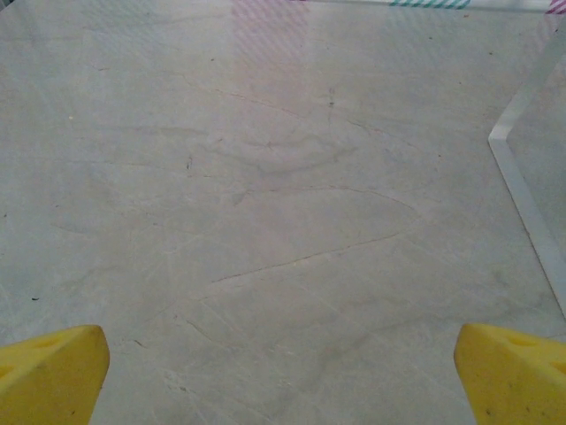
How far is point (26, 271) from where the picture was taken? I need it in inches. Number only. 6.4
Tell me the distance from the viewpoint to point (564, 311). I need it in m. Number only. 0.160
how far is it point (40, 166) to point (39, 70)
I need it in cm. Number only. 11.6
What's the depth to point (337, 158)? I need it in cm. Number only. 22.0
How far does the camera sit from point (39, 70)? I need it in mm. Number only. 272
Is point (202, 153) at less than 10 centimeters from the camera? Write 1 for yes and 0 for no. 0
